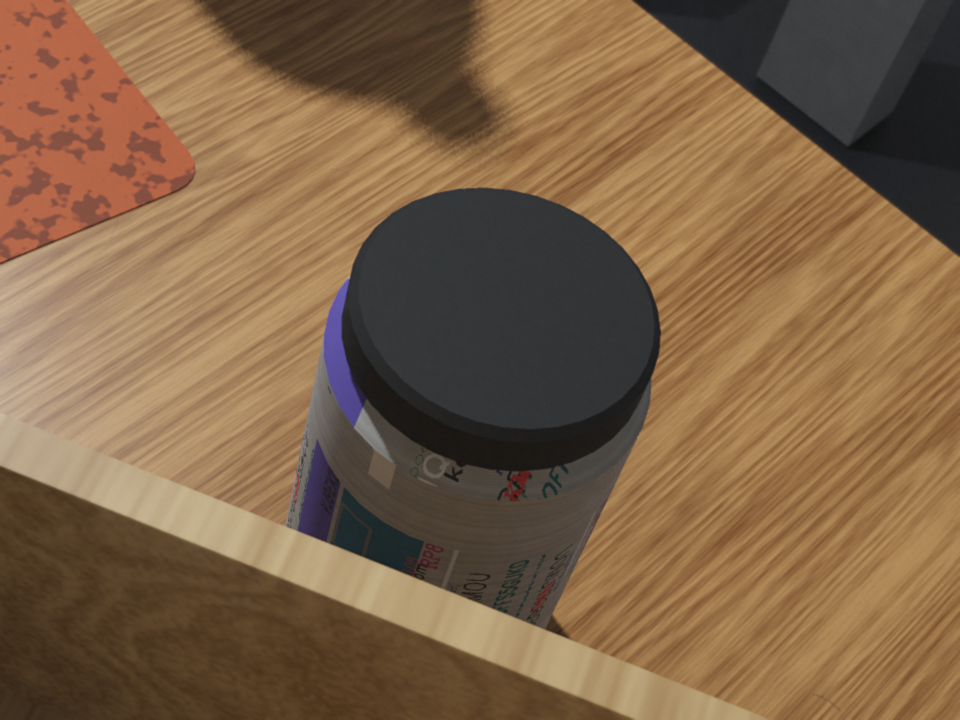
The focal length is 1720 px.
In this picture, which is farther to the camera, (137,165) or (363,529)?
(137,165)

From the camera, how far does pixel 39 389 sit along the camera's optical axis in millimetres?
499

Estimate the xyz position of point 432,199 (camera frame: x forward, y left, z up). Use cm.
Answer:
(37.9, 1.0, 3.5)

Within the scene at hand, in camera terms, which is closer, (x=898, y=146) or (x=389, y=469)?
(x=389, y=469)

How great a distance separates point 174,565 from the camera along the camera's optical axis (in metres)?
0.252

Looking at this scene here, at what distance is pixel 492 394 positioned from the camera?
0.351 m

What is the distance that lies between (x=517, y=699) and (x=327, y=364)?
0.451ft

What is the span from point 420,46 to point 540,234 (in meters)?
0.251

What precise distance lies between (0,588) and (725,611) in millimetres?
270

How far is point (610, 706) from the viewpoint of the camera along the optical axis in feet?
0.795

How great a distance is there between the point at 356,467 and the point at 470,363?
0.124ft

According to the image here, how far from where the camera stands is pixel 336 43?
23.82 inches

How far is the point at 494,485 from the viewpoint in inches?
14.14

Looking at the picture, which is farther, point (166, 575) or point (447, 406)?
point (447, 406)

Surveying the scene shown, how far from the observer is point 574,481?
1.198 feet

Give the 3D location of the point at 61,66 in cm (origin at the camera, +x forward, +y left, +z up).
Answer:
(57.3, 13.9, 9.8)

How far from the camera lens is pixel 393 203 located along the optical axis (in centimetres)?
56.6
